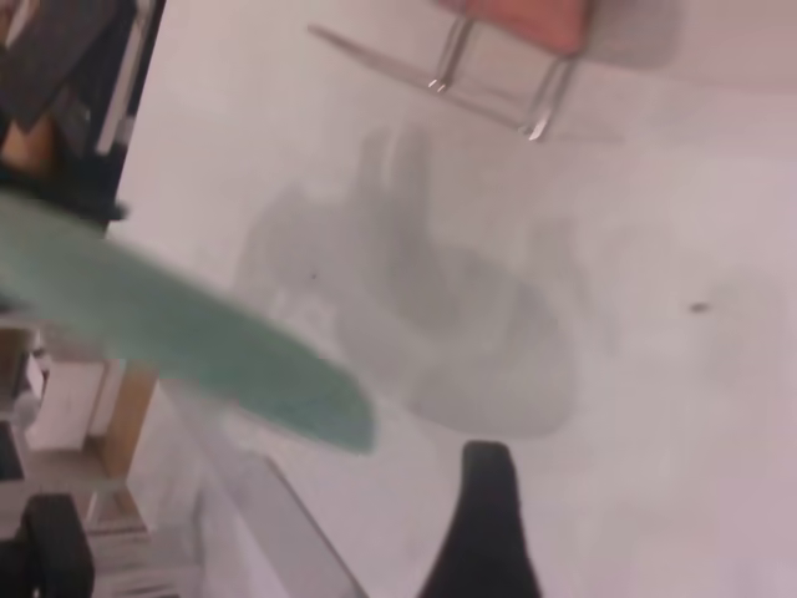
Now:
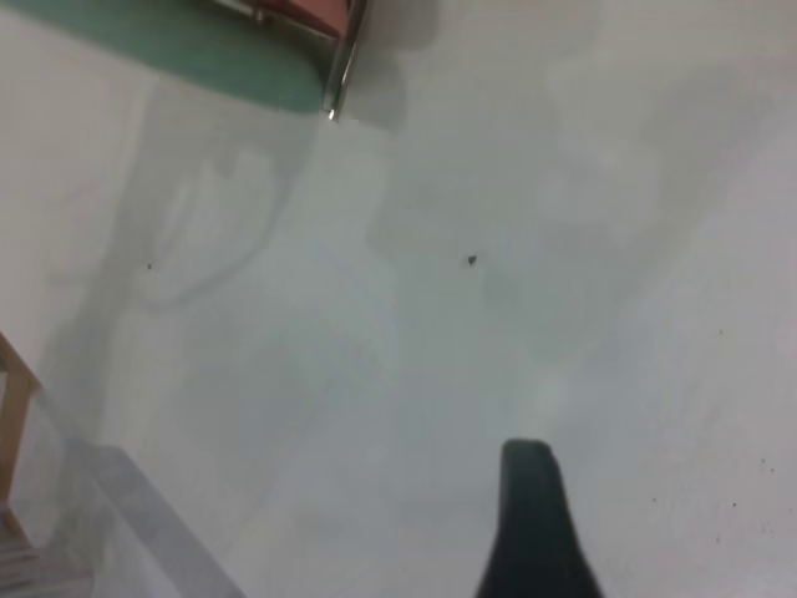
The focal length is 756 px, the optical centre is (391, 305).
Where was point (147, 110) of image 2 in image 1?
[322, 118]
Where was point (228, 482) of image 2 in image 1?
[387, 509]
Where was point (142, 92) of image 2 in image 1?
[318, 100]
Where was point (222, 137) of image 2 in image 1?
[403, 151]
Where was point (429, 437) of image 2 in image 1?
[633, 498]
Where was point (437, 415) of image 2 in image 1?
[645, 475]
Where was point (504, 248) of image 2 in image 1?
[747, 298]
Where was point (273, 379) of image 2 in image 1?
[444, 408]
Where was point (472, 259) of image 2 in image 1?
[702, 306]
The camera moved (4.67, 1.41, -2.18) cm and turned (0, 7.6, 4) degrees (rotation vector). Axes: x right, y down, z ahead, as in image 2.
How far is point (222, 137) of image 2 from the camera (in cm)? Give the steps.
Match in image 1: (403, 151)
Lens distortion: small
Without the rotation = (403, 151) rotated by (0, -7.6, -4) degrees = (291, 153)
Shift in x = 291 − 222 = 69 px
Pixels from centre = 291 − 391 = -100 px
Depth = (focal length × move right − pixels from centre × move ahead) ÷ shift = (756 × 4.67 − (-100) × (-2.18)) ÷ 69 = (3530.52 − 218) ÷ 69 = 3312.52 ÷ 69 = 48.0 cm
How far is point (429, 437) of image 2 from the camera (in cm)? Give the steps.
Match in image 1: (633, 498)
Lens distortion: small
Without the rotation = (633, 498) rotated by (0, -7.6, -4) degrees = (539, 478)
Shift in x = 539 − 429 = 110 px
Pixels from centre = 539 − 391 = 148 px
Depth = (focal length × move right − pixels from centre × move ahead) ÷ shift = (756 × 4.67 − 148 × (-2.18)) ÷ 110 = (3530.52 − (-322.64)) ÷ 110 = 3853.16 ÷ 110 = 35.0 cm
